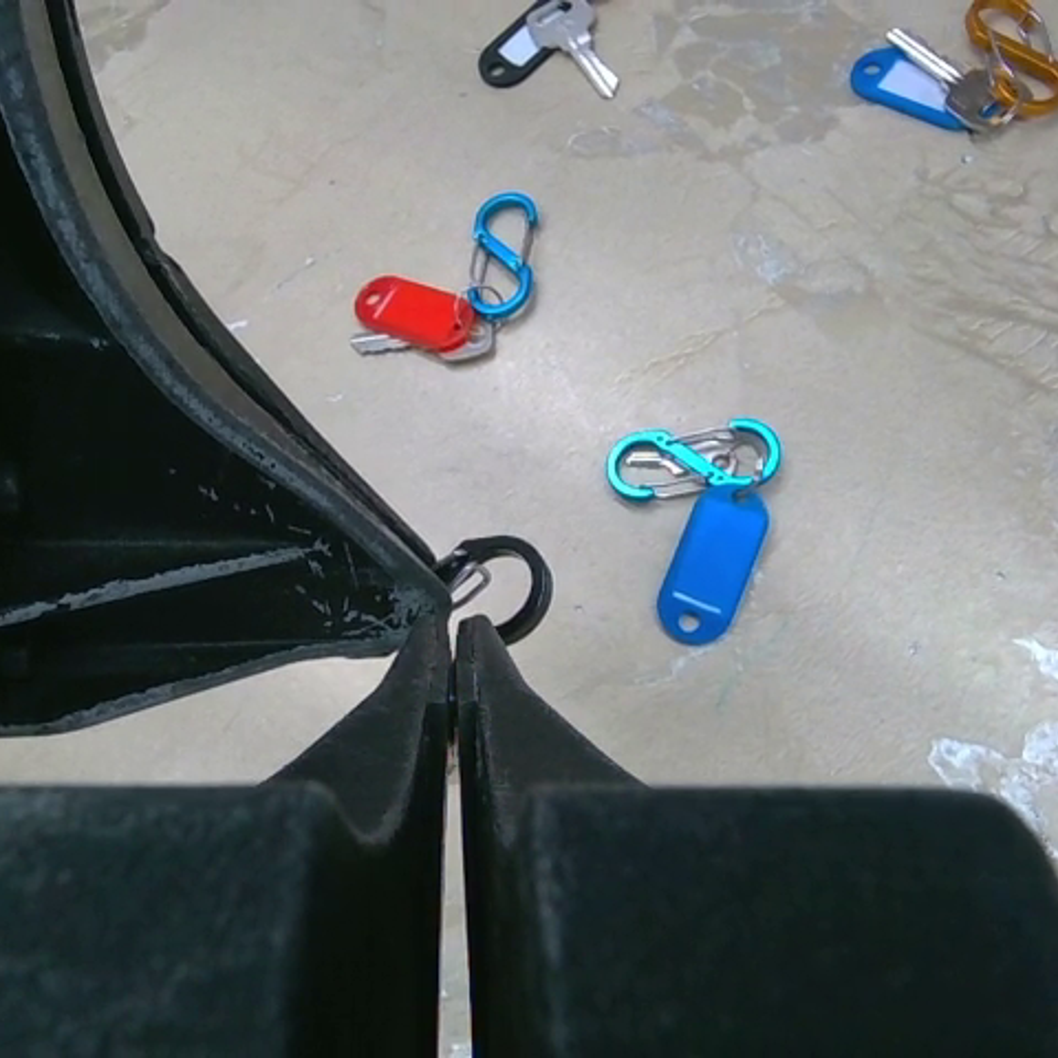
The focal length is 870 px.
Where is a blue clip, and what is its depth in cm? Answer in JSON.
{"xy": [512, 199], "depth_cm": 31.2}
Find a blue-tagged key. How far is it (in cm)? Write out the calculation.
Pixel: (721, 541)
Edges: (682, 642), (741, 490)
Size in pixels = √((741 − 682)² + (642 − 490)²) = 163 px
Real size ≈ 4.8 cm
Distance = focal length × real size ÷ size in pixels = 870 × 4.8 ÷ 163 = 25.6 cm
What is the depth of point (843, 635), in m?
0.243
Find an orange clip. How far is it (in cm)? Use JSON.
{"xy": [1021, 54], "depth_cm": 27.8}
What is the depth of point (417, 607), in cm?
15.7
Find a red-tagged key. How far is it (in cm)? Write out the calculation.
Pixel: (417, 314)
Edges: (406, 340), (424, 285)
Size in pixels = √((424 − 406)² + (340 − 285)²) = 58 px
Real size ≈ 2.1 cm
Distance = focal length × real size ÷ size in pixels = 870 × 2.1 ÷ 58 = 31.5 cm
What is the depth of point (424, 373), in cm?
30.4
